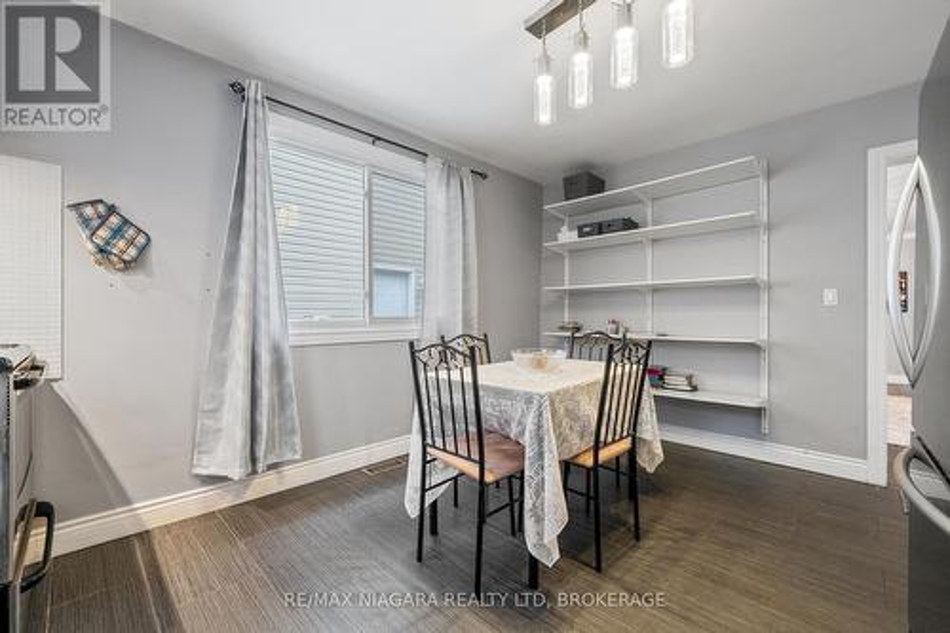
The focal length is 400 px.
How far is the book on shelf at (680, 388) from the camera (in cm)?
327.2
